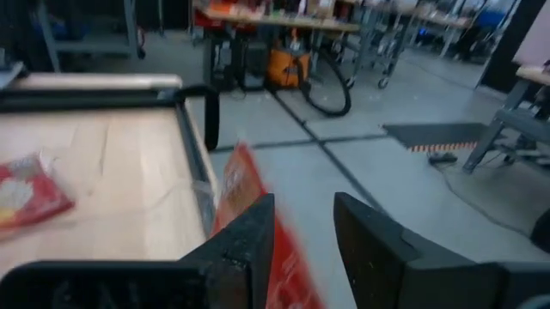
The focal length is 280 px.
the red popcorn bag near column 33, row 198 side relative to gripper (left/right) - Left
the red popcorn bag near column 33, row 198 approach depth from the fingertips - 0.169 meters
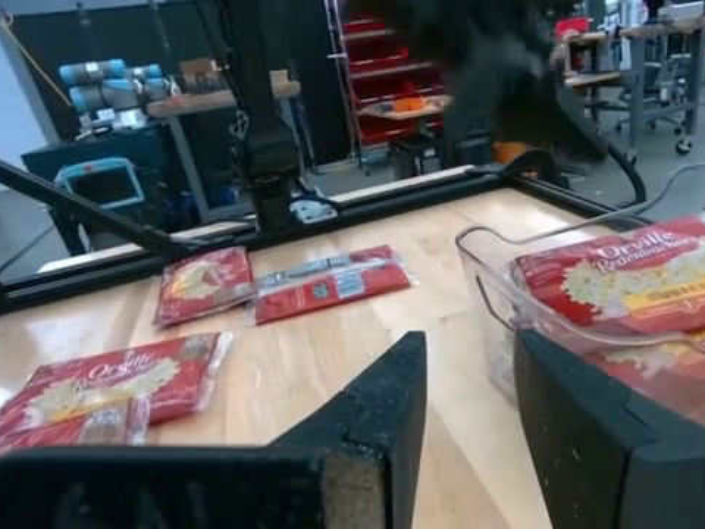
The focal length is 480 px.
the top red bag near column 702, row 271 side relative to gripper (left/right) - Right
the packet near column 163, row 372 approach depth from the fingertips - 0.235 meters
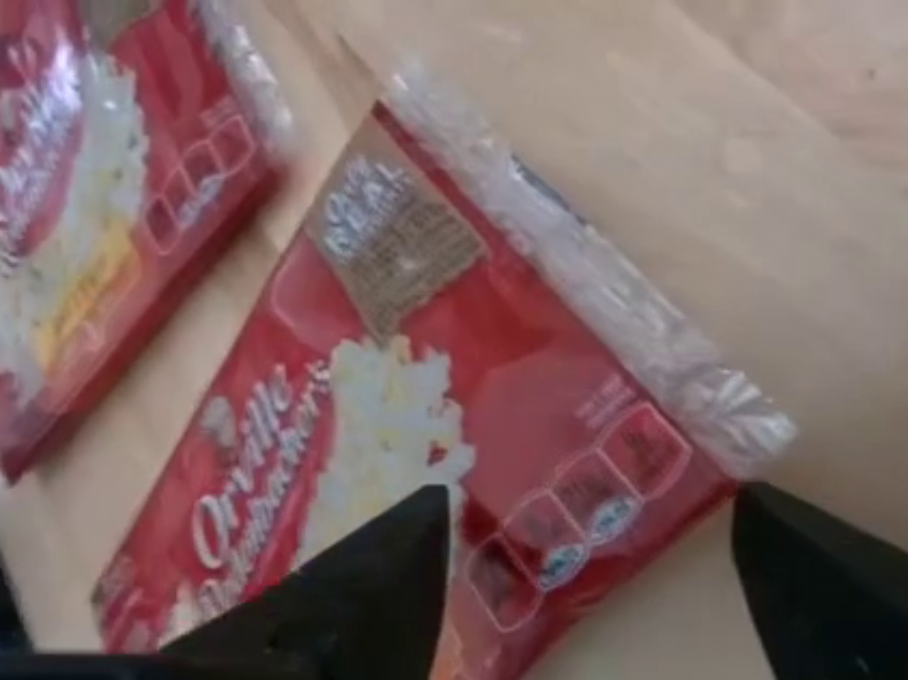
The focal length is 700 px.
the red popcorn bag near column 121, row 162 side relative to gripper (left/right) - Left
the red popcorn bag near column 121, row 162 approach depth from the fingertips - 0.090 meters
